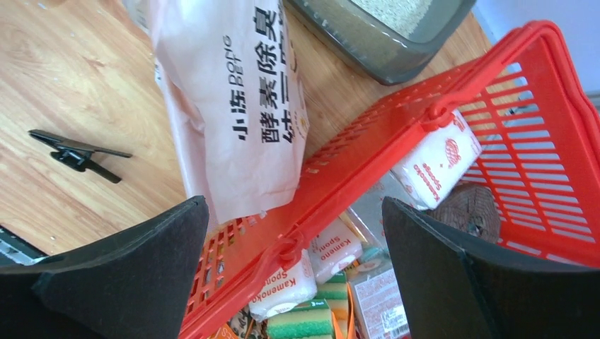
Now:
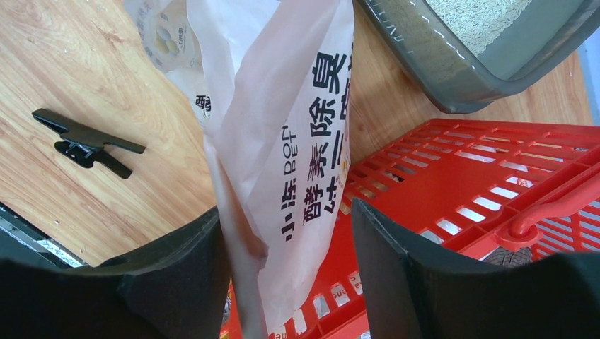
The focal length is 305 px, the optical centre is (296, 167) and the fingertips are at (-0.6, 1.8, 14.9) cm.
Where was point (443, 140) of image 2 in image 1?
[388, 104]
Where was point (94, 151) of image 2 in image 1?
[85, 158]
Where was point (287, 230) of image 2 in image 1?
[239, 130]
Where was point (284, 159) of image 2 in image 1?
[228, 71]
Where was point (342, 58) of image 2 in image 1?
[273, 15]
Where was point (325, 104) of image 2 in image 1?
[267, 49]
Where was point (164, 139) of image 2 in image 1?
[148, 145]
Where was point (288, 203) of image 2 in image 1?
[237, 109]
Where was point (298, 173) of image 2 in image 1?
[246, 91]
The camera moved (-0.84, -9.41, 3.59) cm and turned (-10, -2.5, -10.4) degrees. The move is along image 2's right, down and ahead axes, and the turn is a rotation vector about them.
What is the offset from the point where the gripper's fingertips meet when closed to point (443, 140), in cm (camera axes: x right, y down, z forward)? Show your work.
Match in image 1: (388, 104)
Lens distortion: small
With the camera's turn undone = (388, 104) rotated by (10, 2.5, 10.4) degrees = (423, 65)
Shift in y = 65 − 140 = -75 px
Pixels from centre = 65 − 167 = -102 px
Depth = (focal length × move down − pixels from centre × move ahead) / shift = (305 × (-9.41) − (-102) × 3.59) / (-75) = (-2870.05 − (-366.18)) / (-75) = -2503.87 / (-75) = 33.4 cm
Right of the camera ≈ 16.2 cm
Down from the camera ≈ -3.0 cm
From the fingertips = (right, down, depth) − fingertips = (16.2, -3.0, 33.4) − (-0.6, 1.8, 14.9) = (16.8, -4.8, 18.5) cm
Is that point where the fingertips would close? no
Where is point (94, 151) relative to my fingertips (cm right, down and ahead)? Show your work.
Match in image 1: (85, 158)
Lens distortion: small
With the camera's turn undone = (85, 158) rotated by (10, 2.5, 10.4) degrees = (108, 68)
Shift in y = 68 − 151 = -83 px
Pixels from centre = 68 − 167 = -99 px
Depth = (focal length × move down − pixels from centre × move ahead) / shift = (305 × (-9.41) − (-99) × 3.59) / (-83) = (-2870.05 − (-355.41)) / (-83) = -2514.64 / (-83) = 30.3 cm
Right of the camera ≈ -20.4 cm
Down from the camera ≈ -1.7 cm
From the fingertips = (right, down, depth) − fingertips = (-20.4, -1.7, 30.3) − (-0.6, 1.8, 14.9) = (-19.8, -3.5, 15.4) cm
Is that point where the fingertips would close? no
